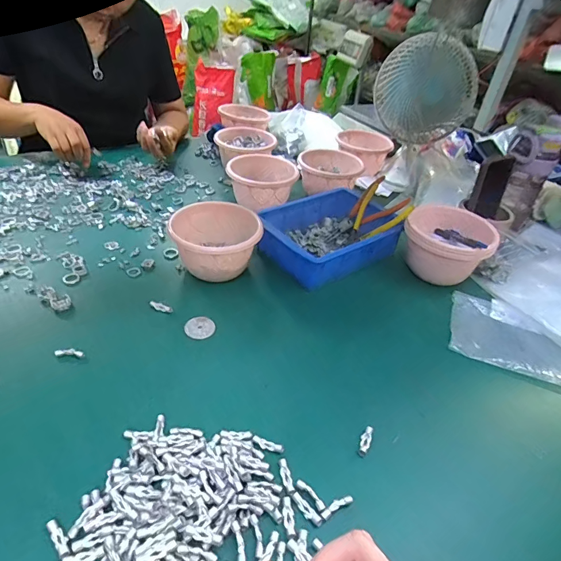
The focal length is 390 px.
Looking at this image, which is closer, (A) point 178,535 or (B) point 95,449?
(A) point 178,535

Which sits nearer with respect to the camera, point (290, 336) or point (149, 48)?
point (290, 336)

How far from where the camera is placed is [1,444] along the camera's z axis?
0.41 meters

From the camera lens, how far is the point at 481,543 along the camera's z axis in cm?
39.1

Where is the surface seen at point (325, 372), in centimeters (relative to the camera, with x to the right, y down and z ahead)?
(6.3, 12.9, 54.4)

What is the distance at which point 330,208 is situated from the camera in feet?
2.72

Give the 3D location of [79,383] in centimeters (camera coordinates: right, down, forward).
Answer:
(-24.7, 12.6, 47.8)

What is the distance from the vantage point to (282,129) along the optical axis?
114.1 centimetres

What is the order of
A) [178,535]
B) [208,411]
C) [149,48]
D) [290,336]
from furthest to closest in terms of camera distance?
[149,48] > [290,336] > [208,411] > [178,535]

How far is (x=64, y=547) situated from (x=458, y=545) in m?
0.37

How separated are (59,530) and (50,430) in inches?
4.42

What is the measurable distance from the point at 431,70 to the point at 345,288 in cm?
54.2

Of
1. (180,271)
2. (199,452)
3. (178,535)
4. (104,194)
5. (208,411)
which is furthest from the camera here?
(104,194)

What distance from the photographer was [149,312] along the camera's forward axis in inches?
23.00

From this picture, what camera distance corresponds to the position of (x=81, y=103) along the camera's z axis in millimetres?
975

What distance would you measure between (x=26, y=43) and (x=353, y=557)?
3.711ft

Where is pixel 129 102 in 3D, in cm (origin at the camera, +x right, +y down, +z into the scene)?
(-40.5, -47.8, 104.7)

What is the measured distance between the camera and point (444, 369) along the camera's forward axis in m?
0.56

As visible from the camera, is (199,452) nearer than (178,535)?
No

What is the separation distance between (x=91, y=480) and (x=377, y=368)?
36.8 centimetres

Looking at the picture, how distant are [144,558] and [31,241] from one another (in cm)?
57.6

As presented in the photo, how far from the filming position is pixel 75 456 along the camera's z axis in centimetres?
40.7

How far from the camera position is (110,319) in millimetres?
568
